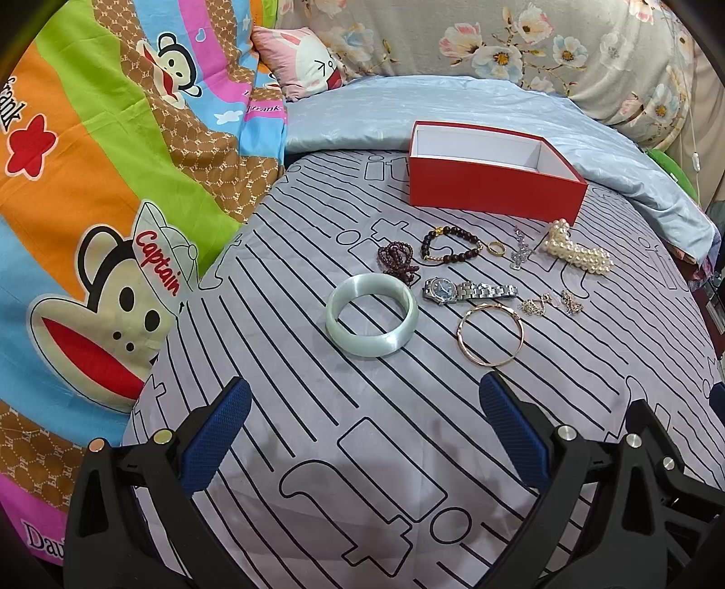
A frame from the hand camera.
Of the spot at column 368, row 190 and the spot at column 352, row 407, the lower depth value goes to the spot at column 352, row 407.
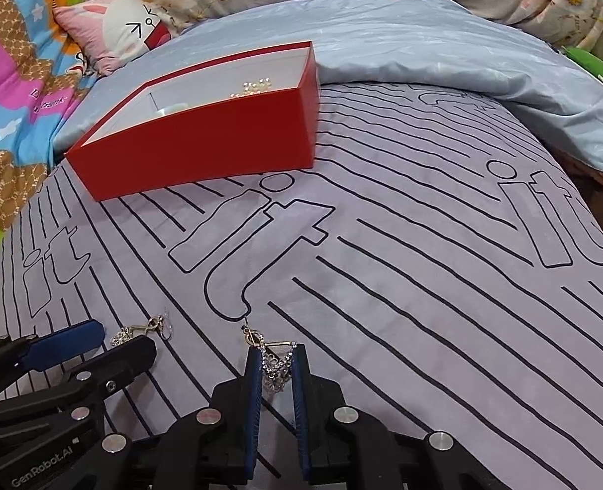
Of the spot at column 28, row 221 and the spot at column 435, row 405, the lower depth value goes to the spot at column 435, row 405.
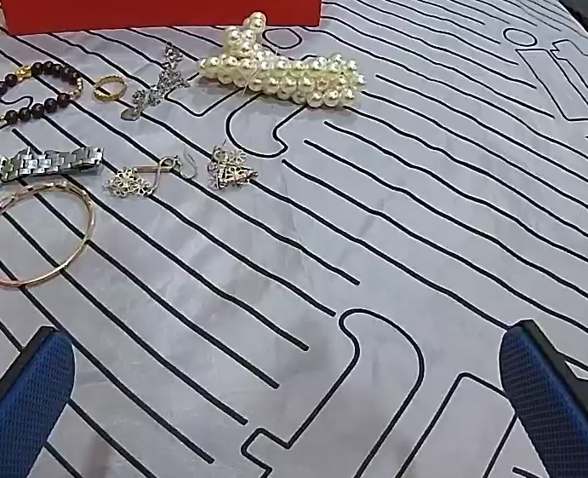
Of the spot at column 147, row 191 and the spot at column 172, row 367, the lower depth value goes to the spot at column 172, row 367.
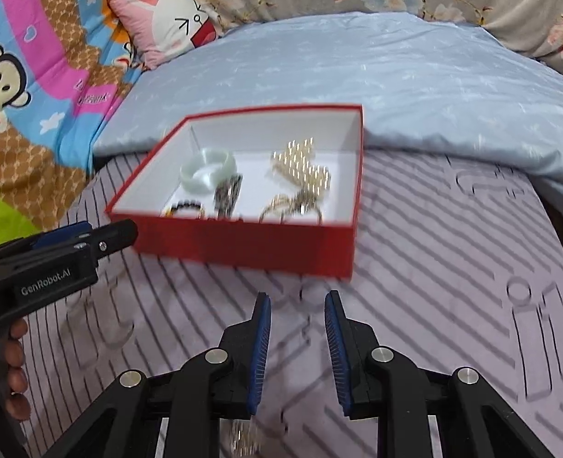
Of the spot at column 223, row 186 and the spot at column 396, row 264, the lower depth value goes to the spot at column 396, row 264.
